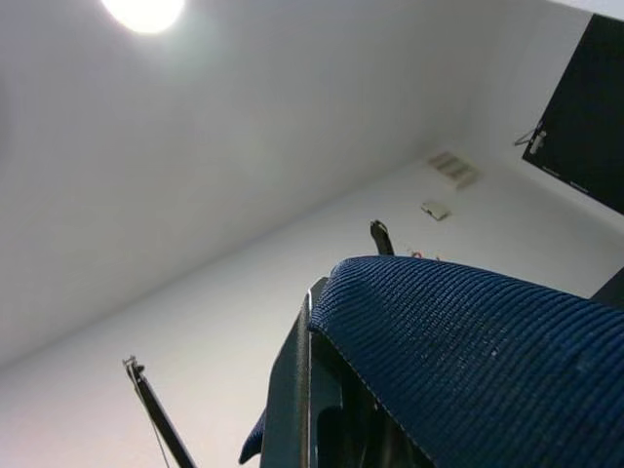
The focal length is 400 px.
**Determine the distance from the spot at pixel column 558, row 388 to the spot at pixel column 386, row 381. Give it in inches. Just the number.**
0.9

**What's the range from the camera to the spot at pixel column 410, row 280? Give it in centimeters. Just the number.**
7.6

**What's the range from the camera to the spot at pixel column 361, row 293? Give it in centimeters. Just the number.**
7.6

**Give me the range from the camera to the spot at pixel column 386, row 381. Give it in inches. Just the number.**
2.4

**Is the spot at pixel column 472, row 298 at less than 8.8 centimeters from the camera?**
Yes

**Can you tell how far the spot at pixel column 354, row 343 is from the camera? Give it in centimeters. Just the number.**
6.7

